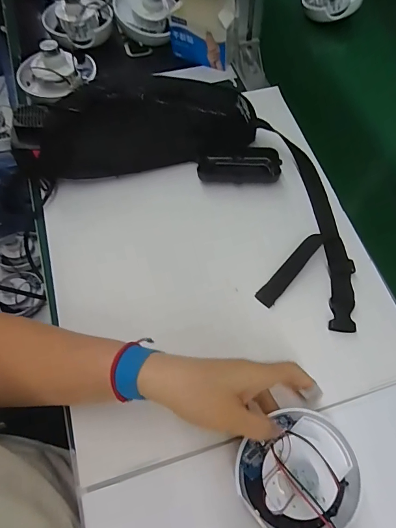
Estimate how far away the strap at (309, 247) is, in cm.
45.9
